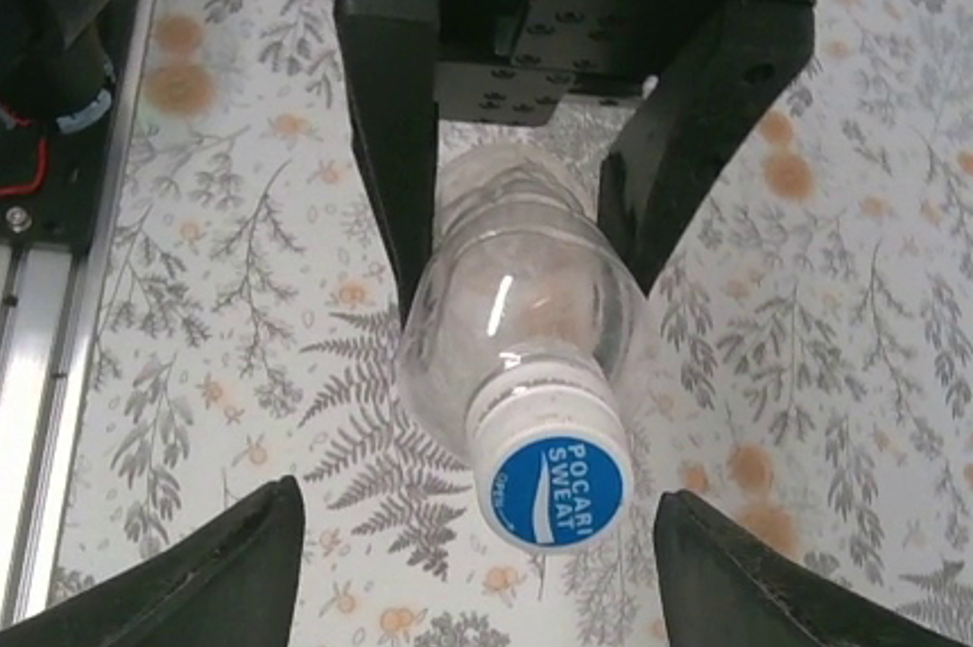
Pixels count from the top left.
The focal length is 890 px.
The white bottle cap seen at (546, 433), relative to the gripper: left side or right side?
right

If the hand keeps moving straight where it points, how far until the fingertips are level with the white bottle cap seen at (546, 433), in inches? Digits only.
0.6

